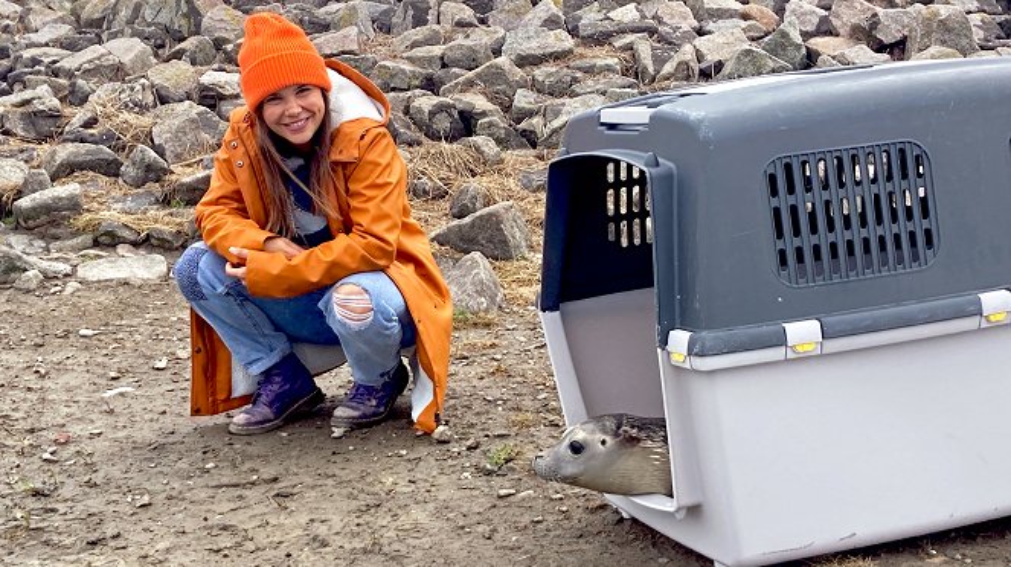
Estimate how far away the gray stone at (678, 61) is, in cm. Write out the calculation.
Edges: (656, 75), (698, 75)
Actual size ≈ 25.7 cm
Size in the image = 698 − 656 = 42 px
Focal length ≈ 1430 px
Depth = focal length × actual size ÷ size in the image = 1430 × 25.7 ÷ 42 = 875.0 cm
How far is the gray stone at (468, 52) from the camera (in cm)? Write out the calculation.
Edges: (442, 50), (494, 57)
Actual size ≈ 32.2 cm
Size in the image = √((494 − 442)² + (57 − 50)²) = 52 px
Depth = focal length × actual size ÷ size in the image = 1430 × 32.2 ÷ 52 = 885.5 cm
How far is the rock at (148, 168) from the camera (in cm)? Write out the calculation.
Edges: (134, 146), (167, 175)
Actual size ≈ 22.0 cm
Size in the image = √((167 − 134)² + (175 − 146)²) = 44 px
Depth = focal length × actual size ÷ size in the image = 1430 × 22.0 ÷ 44 = 715.0 cm
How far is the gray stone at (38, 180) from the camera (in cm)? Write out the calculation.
Edges: (22, 185), (52, 185)
Actual size ≈ 14.0 cm
Size in the image = 52 − 22 = 30 px
Depth = focal length × actual size ÷ size in the image = 1430 × 14.0 ÷ 30 = 667.3 cm
